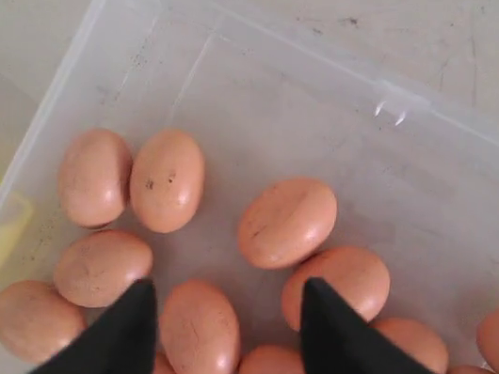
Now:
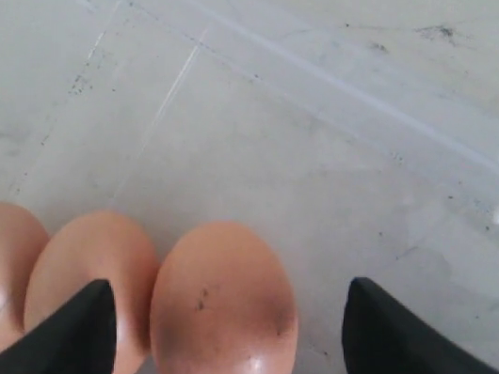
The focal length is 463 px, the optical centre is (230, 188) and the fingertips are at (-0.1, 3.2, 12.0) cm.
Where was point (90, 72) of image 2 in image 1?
[145, 52]
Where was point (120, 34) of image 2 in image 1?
[163, 28]
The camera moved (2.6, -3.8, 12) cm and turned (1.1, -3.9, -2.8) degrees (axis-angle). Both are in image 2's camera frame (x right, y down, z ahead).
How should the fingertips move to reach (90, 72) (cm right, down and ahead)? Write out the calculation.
In image 1: (145, 52)
Lens distortion: small
With the camera's turn undone = (145, 52) rotated by (-1.1, 3.9, 2.8) degrees = (184, 60)
Shift in x = 184 - 90 = 94 px
Pixels from centre = 184 - 230 = -46 px
Depth = (focal length × move right - pixels from centre × move ahead) / shift = (463 × 2.6 - (-46) × 12) / 94 = (1203.8 - (-552)) / 94 = 1755.8 / 94 = 18.7 cm
Right of the camera = (x - centre x) × depth / focal length = (90 - 230) × 18.7 / 463 = -5.7 cm
Down from the camera = (y - centre y) × depth / focal length = (72 - 188) × 18.7 / 463 = -4.7 cm
From the fingertips = (right, down, depth) - fingertips = (-5.7, -4.7, 18.7) - (-0.1, 3.2, 12.0) = (-5.6, -7.9, 6.7) cm
Would the fingertips close on that exact spot? no
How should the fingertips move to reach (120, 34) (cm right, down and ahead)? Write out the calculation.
In image 1: (163, 28)
Lens distortion: small
With the camera's turn undone = (163, 28) rotated by (-1.1, 3.9, 2.8) degrees = (203, 37)
Shift in x = 203 - 120 = 83 px
Pixels from centre = 203 - 230 = -27 px
Depth = (focal length × move right - pixels from centre × move ahead) / shift = (463 × 2.6 - (-27) × 12) / 83 = (1203.8 - (-324)) / 83 = 1527.8 / 83 = 18.4 cm
Right of the camera = (x - centre x) × depth / focal length = (120 - 230) × 18.4 / 463 = -4.4 cm
Down from the camera = (y - centre y) × depth / focal length = (34 - 188) × 18.4 / 463 = -6.1 cm
From the fingertips = (right, down, depth) - fingertips = (-4.4, -6.1, 18.4) - (-0.1, 3.2, 12.0) = (-4.3, -9.3, 6.4) cm
Would the fingertips close on that exact spot? no
